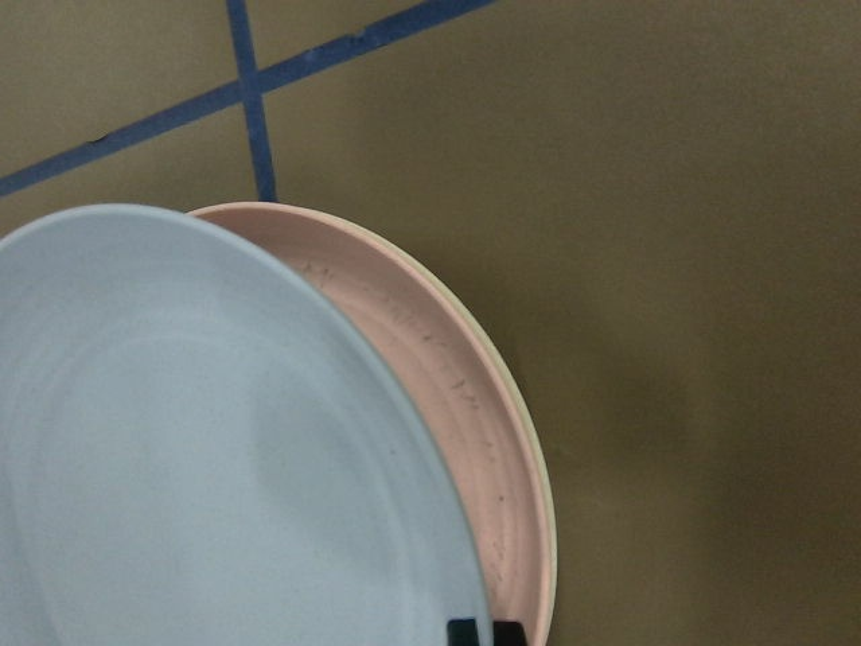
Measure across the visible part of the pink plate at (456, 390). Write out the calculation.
Actual size ≈ 15.0 cm
Edges: (287, 205), (556, 565)
Apparent size = √((556 - 287)² + (565 - 205)²) = 449 px
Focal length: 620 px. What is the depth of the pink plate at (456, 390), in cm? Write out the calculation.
Depth = focal length · actual size / apparent size = 620 · 15.0 / 449 = 20.7 cm
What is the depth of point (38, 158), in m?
0.320
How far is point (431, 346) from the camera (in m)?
0.210
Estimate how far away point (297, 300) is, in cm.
18.0
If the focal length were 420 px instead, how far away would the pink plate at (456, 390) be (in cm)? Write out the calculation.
Depth = focal length · actual size / apparent size = 420 · 15.0 / 449 = 14.0 cm
